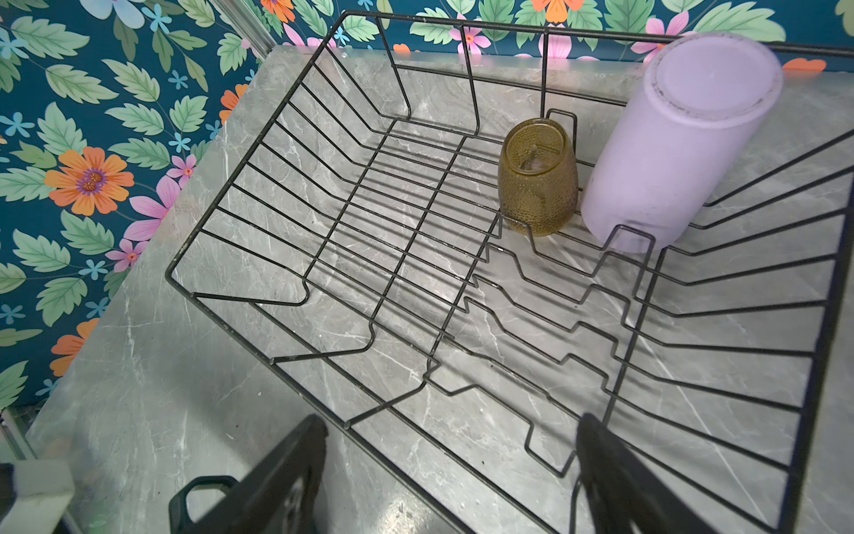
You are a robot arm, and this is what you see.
> Does a 4.3 in opening suffice to grasp the lilac tumbler across its width? Format: JSON
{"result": true}
> what depth is the lilac tumbler at
[inches] Format: JSON
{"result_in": 6.4}
